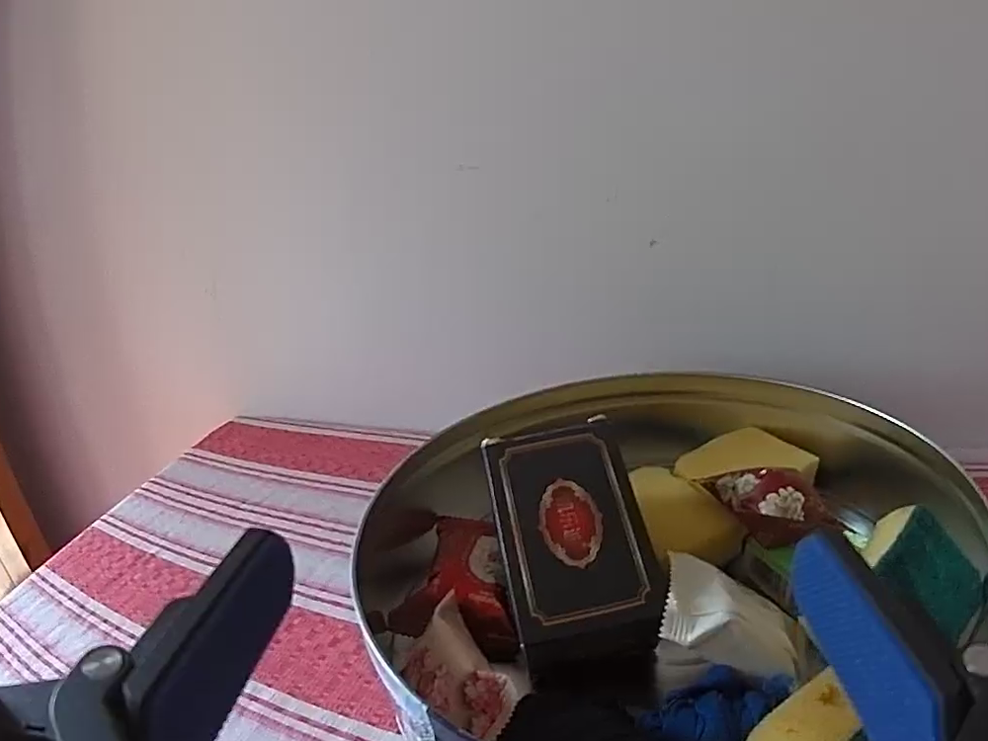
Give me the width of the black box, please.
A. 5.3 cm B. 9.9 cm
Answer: A. 5.3 cm
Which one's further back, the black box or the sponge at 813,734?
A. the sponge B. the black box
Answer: B. the black box
